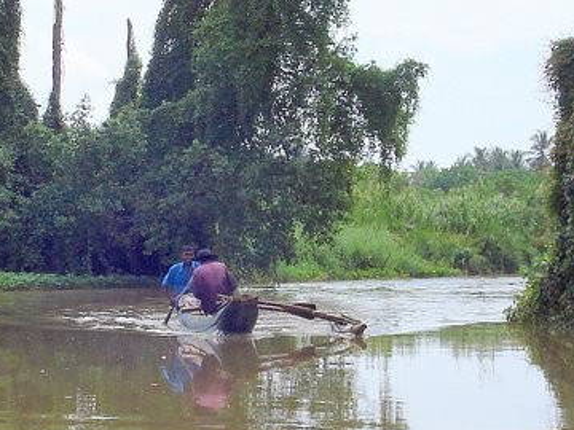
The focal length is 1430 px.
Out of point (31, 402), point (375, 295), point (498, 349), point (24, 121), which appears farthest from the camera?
point (24, 121)

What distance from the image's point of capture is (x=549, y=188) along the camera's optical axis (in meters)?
20.5

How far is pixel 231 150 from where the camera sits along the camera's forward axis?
3499 centimetres

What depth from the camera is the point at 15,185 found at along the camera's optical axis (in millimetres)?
36621

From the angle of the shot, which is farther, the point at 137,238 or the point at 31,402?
the point at 137,238

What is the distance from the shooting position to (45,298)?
94.5 feet

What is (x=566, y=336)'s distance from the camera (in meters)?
18.5

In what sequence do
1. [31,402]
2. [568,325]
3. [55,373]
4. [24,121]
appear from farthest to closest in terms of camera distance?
[24,121]
[568,325]
[55,373]
[31,402]

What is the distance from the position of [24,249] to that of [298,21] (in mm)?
9212

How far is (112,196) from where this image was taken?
36.0 meters

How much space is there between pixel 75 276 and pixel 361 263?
11.1 m

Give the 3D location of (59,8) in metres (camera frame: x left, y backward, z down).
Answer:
(6.14, -38.38, -5.59)

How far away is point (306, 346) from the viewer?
17.4 m

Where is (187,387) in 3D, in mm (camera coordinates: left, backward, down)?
(848, -12123, 1473)

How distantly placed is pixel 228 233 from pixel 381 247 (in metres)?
10.3

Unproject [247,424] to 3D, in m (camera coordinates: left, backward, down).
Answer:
(0.27, -9.75, 1.43)

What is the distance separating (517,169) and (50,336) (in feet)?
200

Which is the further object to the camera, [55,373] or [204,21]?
[204,21]

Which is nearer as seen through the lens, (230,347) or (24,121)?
(230,347)

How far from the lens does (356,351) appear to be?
1650 centimetres

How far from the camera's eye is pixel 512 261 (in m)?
48.9

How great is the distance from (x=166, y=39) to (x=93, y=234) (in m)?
5.60

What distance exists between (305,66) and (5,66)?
818 centimetres
